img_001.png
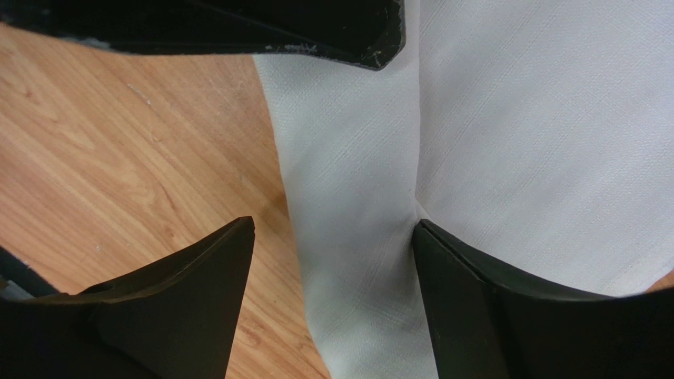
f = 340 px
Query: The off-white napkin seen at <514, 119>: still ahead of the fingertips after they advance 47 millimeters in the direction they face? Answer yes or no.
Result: No
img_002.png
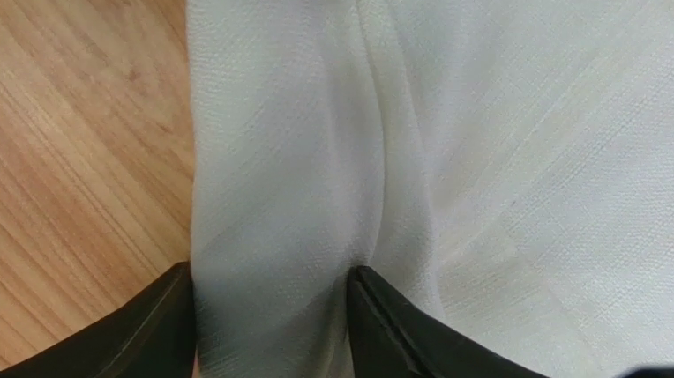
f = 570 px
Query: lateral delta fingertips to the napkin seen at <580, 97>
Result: Right: 82 millimeters
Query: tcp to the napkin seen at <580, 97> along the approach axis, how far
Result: 39 millimeters
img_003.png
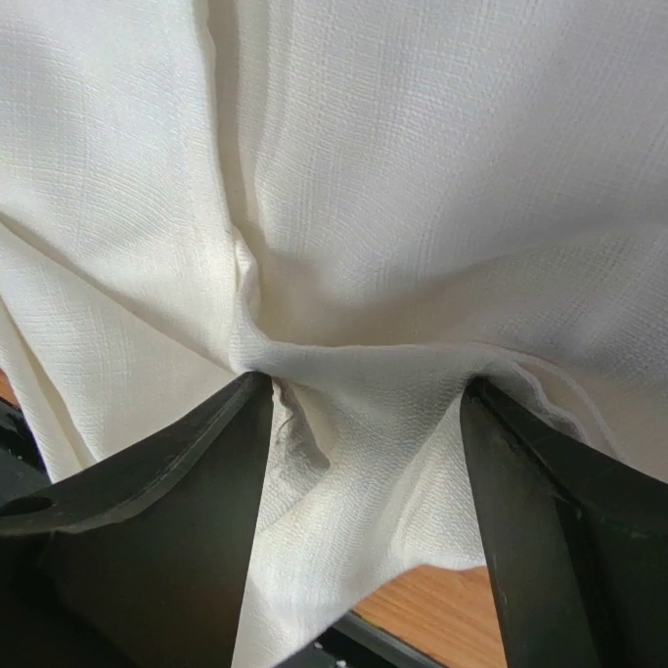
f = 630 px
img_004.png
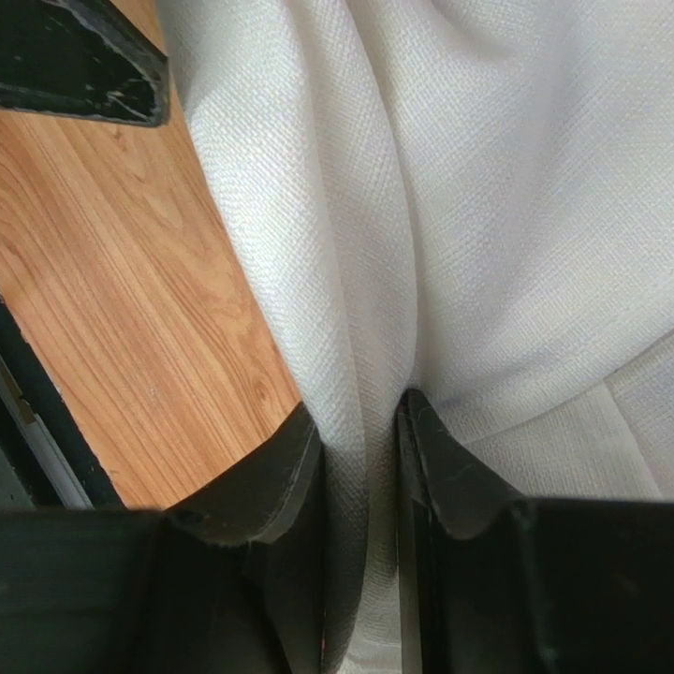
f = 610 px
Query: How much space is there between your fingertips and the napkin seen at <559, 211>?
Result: 64 millimeters
